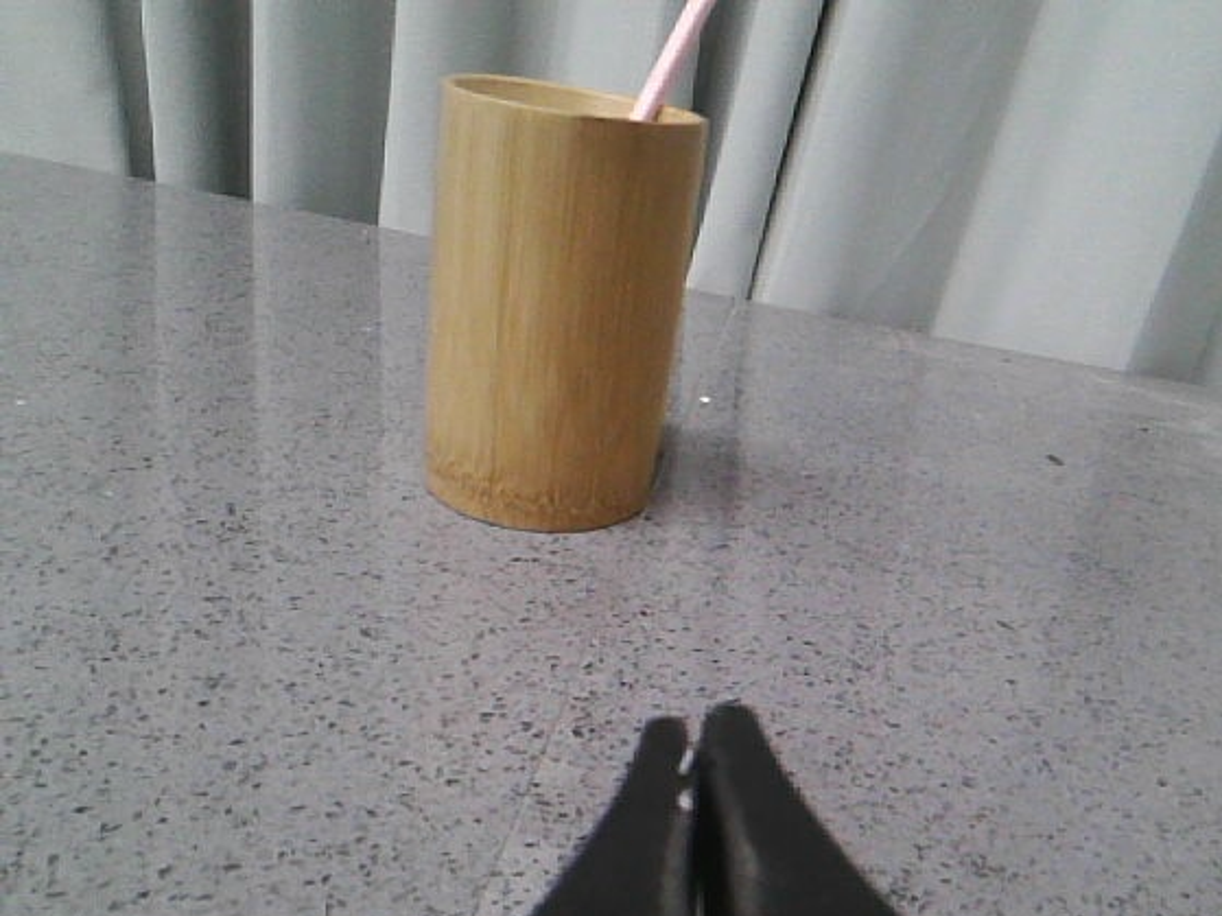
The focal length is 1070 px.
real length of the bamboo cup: 5.7 inches
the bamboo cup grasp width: 3.0 inches
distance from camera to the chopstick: 13.9 inches
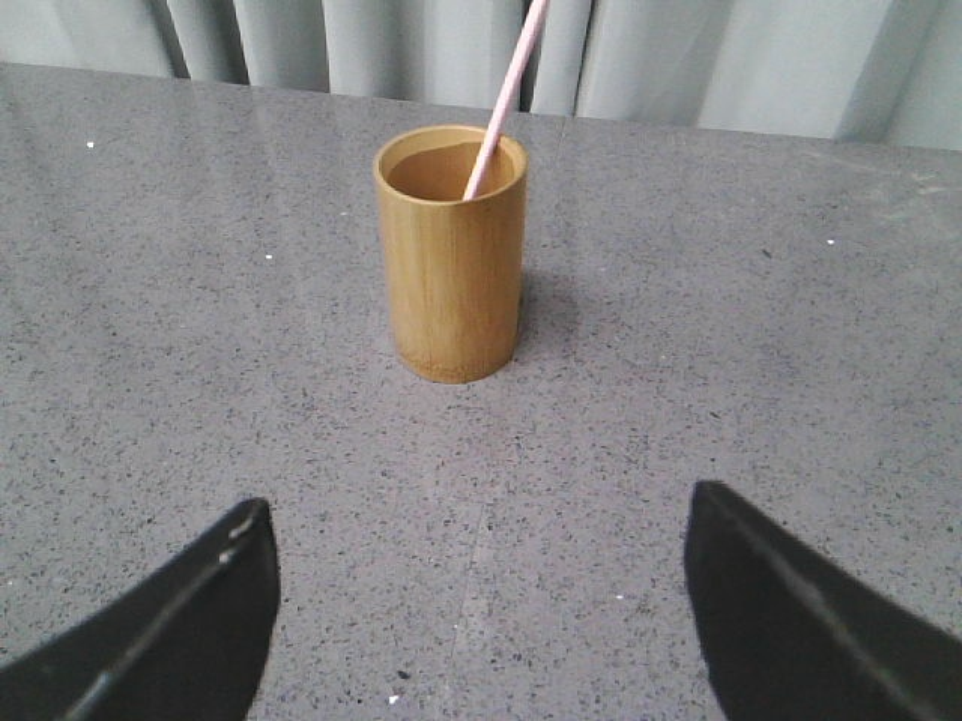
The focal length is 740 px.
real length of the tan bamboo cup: 5.8 inches
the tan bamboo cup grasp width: 2.9 inches
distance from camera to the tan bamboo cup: 14.8 inches
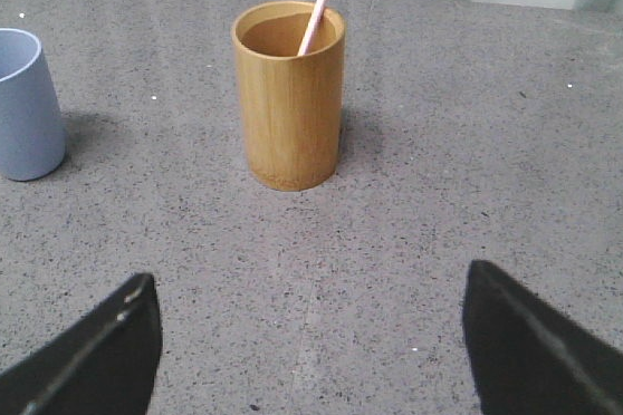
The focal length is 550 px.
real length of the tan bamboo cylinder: 5.8 inches
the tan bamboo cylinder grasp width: 3.0 inches
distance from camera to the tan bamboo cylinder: 14.8 inches
